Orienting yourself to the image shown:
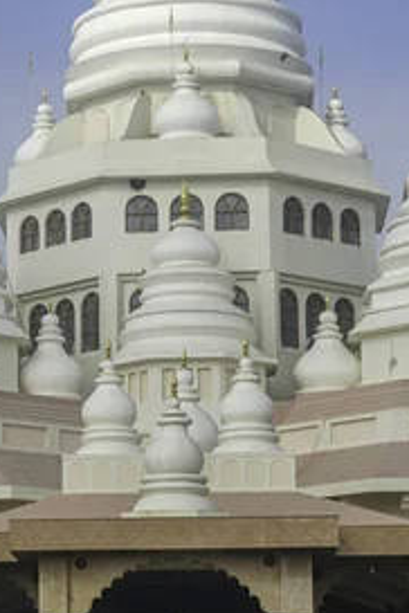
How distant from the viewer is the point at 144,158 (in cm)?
6257

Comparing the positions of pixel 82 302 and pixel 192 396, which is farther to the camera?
pixel 82 302

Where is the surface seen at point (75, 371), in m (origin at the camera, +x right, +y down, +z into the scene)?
(-2.71, 1.37, 59.37)

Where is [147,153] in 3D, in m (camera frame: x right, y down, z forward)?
(-1.27, -3.37, 62.67)

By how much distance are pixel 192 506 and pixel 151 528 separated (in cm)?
198

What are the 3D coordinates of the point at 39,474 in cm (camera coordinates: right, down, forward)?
(-320, 326, 5473)

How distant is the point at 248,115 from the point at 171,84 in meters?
1.99

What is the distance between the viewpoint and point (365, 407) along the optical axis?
55.2m

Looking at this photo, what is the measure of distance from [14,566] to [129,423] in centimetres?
689

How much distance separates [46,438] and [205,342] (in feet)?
12.2

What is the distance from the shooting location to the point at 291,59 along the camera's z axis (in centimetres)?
6666

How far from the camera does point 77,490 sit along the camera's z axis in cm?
4985

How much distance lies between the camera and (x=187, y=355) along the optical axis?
5605 cm

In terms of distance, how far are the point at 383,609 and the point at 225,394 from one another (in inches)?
318

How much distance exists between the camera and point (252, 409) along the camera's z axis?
167ft

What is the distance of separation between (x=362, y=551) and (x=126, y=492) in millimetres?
6905

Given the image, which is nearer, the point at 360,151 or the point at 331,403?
the point at 331,403

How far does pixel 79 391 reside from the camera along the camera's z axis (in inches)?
2343

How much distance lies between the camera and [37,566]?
44.7m

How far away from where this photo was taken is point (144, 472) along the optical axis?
46935mm
